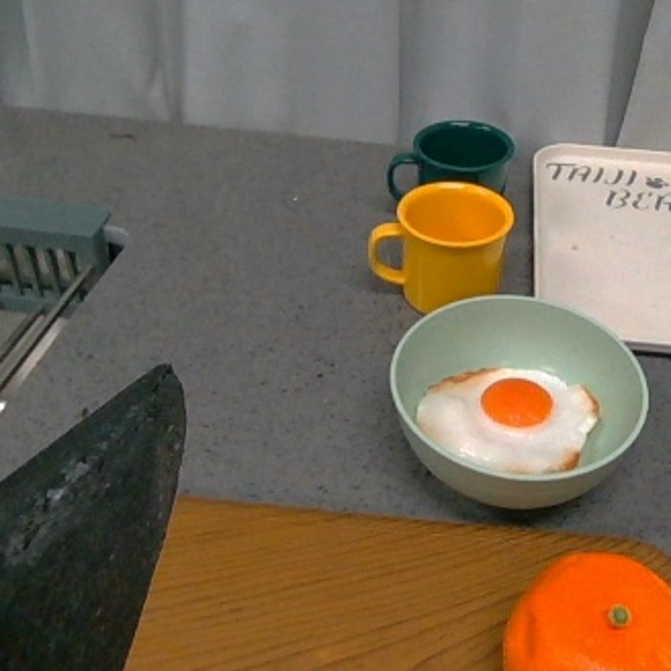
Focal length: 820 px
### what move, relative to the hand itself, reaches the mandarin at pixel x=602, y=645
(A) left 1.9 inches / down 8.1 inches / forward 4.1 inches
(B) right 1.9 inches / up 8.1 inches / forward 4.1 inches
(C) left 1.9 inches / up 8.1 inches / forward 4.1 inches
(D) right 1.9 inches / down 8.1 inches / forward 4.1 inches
D

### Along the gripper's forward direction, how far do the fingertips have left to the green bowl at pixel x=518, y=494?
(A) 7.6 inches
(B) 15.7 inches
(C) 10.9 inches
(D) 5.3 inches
A

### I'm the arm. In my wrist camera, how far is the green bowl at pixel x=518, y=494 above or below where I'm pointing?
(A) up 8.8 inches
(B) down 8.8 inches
B

